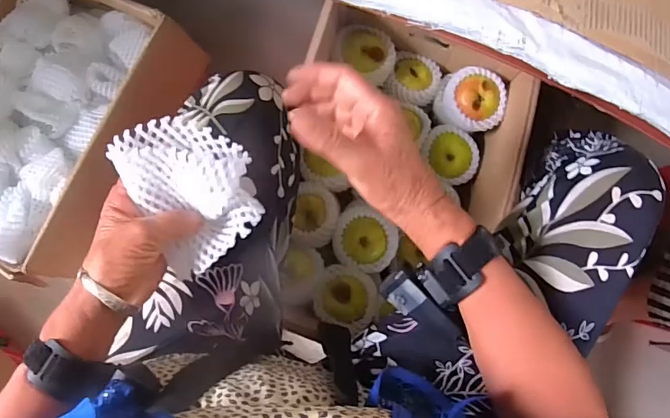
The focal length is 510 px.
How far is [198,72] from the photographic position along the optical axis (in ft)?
2.206

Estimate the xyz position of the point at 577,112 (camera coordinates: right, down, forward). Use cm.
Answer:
(41.2, -16.2, 76.9)

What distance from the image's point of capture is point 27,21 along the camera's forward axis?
0.591 meters

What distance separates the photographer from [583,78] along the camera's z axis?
0.394 metres

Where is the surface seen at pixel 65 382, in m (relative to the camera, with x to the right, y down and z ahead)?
(-0.181, 0.119, 0.294)

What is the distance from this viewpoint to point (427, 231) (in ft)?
1.102

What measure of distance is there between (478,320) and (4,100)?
643 mm

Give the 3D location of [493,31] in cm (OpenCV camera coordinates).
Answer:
(13.8, -14.9, 39.5)

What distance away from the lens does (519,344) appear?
31.7 cm

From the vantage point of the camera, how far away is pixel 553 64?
1.296 feet

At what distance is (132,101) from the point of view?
0.577m

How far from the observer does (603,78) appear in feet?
1.283

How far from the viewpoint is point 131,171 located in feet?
1.078
